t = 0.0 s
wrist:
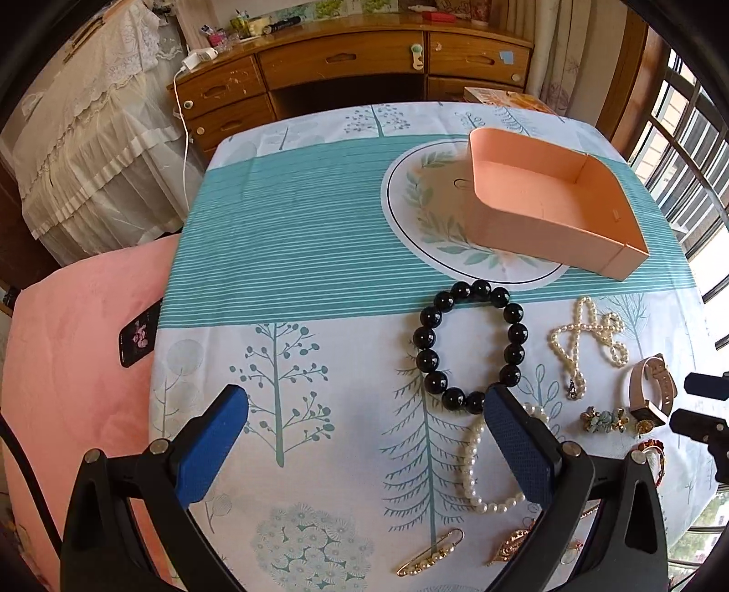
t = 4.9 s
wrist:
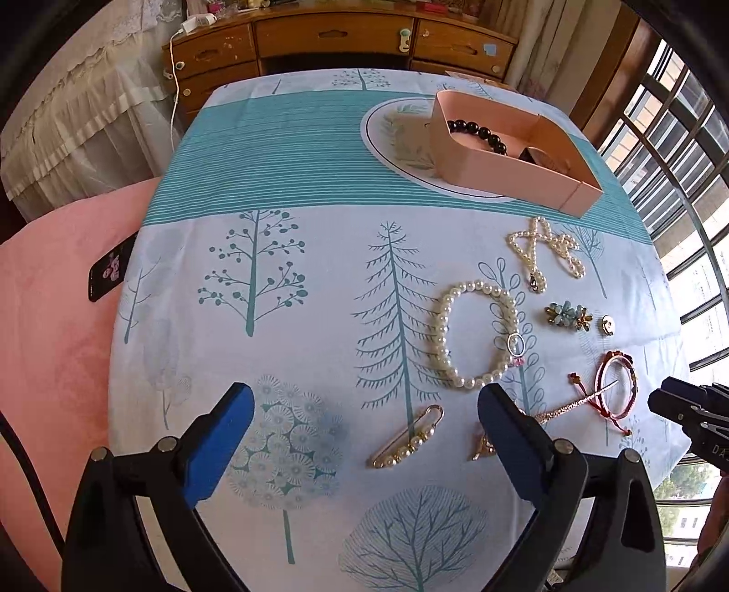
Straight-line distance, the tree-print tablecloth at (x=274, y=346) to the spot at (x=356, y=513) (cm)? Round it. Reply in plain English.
Going straight from the tree-print tablecloth at (x=274, y=346) to the spot at (x=356, y=513) covers 12 cm.

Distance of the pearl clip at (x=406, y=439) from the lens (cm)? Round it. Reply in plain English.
Relative to the camera, the pearl clip at (x=406, y=439) sits at a depth of 16 cm.

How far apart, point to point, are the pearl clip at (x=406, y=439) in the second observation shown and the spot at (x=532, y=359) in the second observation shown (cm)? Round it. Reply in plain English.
The distance from the pearl clip at (x=406, y=439) in the second observation shown to the spot at (x=532, y=359) in the second observation shown is 11 cm.

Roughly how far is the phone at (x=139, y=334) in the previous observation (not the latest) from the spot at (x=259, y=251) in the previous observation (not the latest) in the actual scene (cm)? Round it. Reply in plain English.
The phone at (x=139, y=334) in the previous observation (not the latest) and the spot at (x=259, y=251) in the previous observation (not the latest) are 35 cm apart.

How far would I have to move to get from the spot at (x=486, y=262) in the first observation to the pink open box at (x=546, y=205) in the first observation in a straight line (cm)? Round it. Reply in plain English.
The spot at (x=486, y=262) in the first observation and the pink open box at (x=546, y=205) in the first observation sit about 11 cm from each other.

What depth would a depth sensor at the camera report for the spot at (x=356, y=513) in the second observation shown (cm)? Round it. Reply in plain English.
The range from the camera to the spot at (x=356, y=513) in the second observation shown is 14 cm.

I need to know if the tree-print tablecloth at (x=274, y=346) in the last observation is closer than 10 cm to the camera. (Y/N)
N

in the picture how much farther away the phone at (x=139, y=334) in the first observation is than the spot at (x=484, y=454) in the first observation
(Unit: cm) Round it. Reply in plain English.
From the camera, the phone at (x=139, y=334) in the first observation is more distant than the spot at (x=484, y=454) in the first observation by 22 cm.

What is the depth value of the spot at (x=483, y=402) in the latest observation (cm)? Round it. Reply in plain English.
The spot at (x=483, y=402) in the latest observation sits 10 cm from the camera.

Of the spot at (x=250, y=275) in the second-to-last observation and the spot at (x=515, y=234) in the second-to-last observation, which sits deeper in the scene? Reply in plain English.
Of the spot at (x=250, y=275) in the second-to-last observation and the spot at (x=515, y=234) in the second-to-last observation, the one with the larger depth is the spot at (x=250, y=275) in the second-to-last observation.

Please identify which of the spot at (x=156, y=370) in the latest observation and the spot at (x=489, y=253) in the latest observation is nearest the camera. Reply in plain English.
Comparing the spot at (x=156, y=370) in the latest observation and the spot at (x=489, y=253) in the latest observation, the smaller distance from the camera belongs to the spot at (x=156, y=370) in the latest observation.

